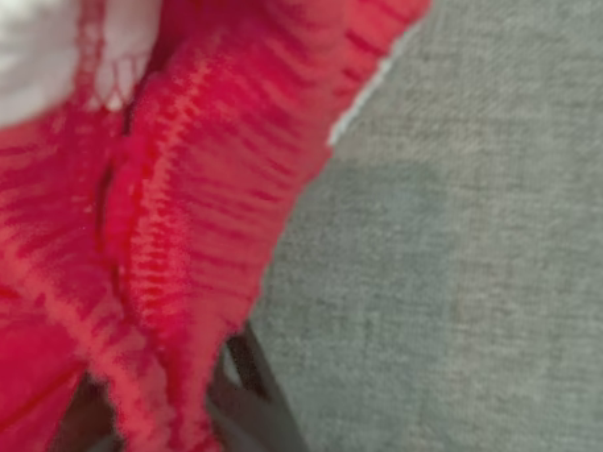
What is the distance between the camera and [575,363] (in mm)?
104

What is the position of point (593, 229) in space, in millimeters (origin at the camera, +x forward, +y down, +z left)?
(104, 1, -41)

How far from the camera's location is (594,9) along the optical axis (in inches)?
4.13

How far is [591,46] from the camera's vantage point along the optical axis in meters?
0.105

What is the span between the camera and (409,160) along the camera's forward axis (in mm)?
101

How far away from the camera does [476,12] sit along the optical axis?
103 millimetres

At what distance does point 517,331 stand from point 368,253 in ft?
0.079

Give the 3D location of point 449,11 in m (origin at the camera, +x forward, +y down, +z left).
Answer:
(0.102, -0.031, -0.021)

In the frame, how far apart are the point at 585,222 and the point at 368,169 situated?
3.1 cm

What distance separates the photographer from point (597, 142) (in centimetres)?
10.4

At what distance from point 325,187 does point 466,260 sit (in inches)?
0.90

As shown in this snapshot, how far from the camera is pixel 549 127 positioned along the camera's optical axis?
0.340 ft

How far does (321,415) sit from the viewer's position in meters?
0.100

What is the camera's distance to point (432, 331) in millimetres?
102

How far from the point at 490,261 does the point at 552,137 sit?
0.020 m

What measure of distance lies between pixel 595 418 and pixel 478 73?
53mm

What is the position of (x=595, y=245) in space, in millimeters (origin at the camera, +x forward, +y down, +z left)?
(104, 3, -41)
